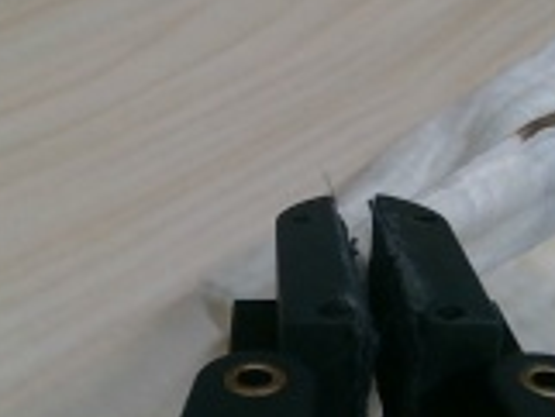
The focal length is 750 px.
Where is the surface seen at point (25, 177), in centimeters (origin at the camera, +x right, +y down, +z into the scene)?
(-6.9, -0.9, 20.7)

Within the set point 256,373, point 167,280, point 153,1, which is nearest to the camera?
point 256,373

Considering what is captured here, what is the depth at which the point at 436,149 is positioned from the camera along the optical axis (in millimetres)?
218

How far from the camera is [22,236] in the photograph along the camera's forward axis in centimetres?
19.5

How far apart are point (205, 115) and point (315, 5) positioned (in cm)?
6.4

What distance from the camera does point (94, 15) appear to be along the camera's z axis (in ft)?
0.81

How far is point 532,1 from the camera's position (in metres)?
0.27

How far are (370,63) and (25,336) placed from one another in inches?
5.30

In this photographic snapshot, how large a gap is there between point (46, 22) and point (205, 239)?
0.10 meters

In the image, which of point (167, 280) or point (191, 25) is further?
point (191, 25)

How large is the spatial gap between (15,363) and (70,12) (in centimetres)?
12.6

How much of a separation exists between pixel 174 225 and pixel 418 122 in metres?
0.08

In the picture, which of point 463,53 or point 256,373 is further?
point 463,53

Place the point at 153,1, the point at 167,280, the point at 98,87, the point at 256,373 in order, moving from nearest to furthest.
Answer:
1. the point at 256,373
2. the point at 167,280
3. the point at 98,87
4. the point at 153,1

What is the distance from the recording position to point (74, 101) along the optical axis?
224mm

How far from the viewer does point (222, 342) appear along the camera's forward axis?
0.18 metres

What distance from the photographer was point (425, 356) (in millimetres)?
78

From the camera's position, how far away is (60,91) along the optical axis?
22.7 centimetres

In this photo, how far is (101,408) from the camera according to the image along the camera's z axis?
0.17m

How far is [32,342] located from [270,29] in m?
0.13

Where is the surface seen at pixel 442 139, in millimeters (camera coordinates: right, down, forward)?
(49, -20, 221)

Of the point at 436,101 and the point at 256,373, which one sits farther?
the point at 436,101

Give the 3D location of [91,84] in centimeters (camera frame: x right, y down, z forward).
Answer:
(-5.6, -3.8, 22.9)
